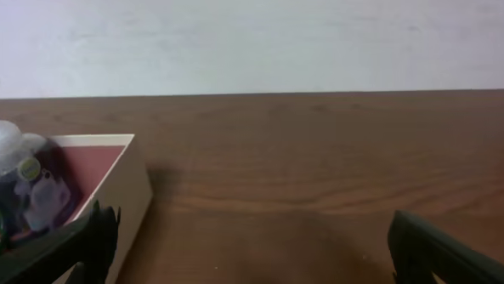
Relative to the end effector, the bottle at pixel (16, 186) falls on the left.
The along-axis distance from the fingertips to the bottle at pixel (16, 186) works out to 14.2 centimeters.
